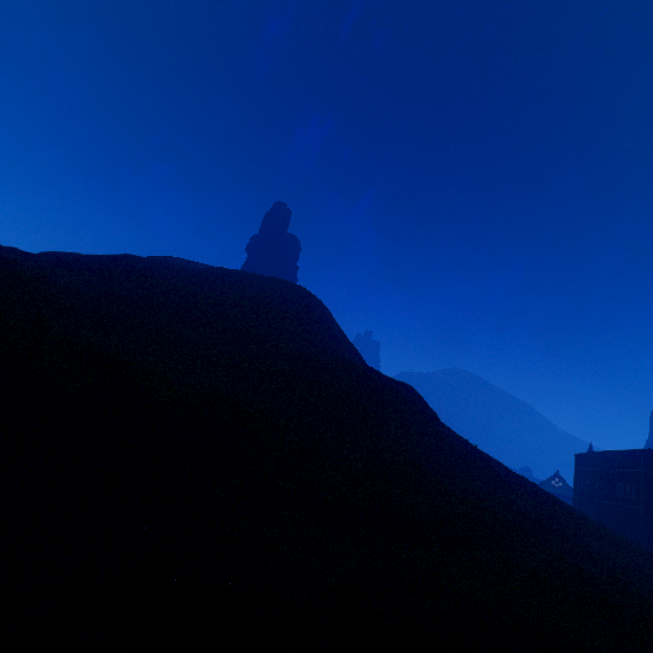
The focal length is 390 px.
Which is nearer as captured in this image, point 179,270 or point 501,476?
point 501,476

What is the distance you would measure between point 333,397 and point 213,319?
12.5 meters

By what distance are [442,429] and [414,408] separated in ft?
14.6

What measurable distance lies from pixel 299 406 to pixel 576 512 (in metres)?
28.0

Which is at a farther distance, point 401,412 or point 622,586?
point 401,412

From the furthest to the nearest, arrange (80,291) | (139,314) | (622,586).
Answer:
(139,314) > (80,291) > (622,586)

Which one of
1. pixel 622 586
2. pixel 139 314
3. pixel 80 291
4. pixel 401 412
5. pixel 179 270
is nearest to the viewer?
pixel 622 586

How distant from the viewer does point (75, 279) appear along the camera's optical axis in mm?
29823

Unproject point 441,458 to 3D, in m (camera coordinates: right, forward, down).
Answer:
(9.31, 30.71, 10.69)

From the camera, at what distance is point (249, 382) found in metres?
24.0

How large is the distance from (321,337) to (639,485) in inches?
1556

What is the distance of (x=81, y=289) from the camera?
84.7 feet

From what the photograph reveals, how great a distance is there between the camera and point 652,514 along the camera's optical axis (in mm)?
40045

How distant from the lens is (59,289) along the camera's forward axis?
23.2 meters

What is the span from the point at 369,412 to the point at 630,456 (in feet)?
129

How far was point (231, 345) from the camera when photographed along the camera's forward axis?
28.3 m

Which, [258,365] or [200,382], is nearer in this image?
[200,382]

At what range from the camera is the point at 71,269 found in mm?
31323

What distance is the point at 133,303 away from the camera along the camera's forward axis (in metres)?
27.8

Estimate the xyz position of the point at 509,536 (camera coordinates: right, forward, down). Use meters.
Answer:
(9.50, 19.37, 10.88)

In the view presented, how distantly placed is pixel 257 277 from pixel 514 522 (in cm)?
4048

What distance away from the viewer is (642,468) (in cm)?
4155

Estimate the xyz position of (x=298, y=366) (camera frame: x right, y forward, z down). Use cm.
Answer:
(-201, 2873, 298)
